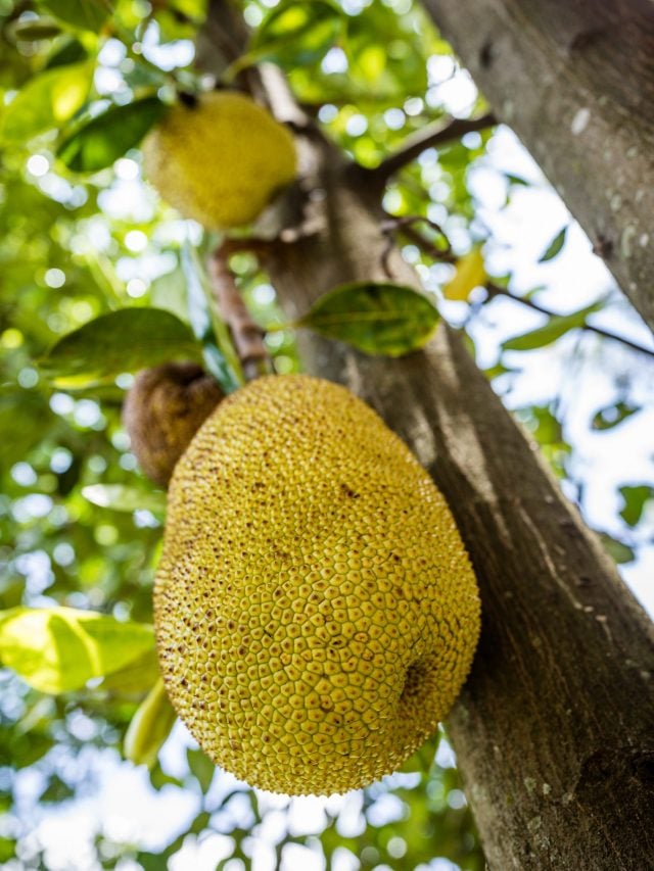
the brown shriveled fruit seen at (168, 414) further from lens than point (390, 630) Yes.
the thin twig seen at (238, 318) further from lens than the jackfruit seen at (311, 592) Yes.
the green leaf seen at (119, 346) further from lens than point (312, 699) Yes.
